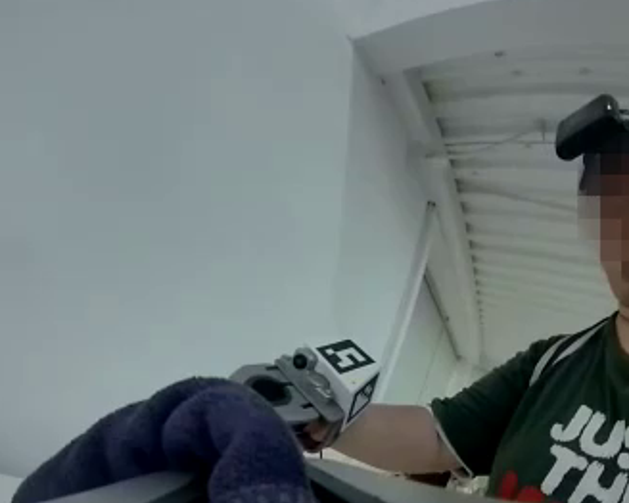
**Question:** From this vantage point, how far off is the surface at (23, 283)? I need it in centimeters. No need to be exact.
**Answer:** 35 cm.

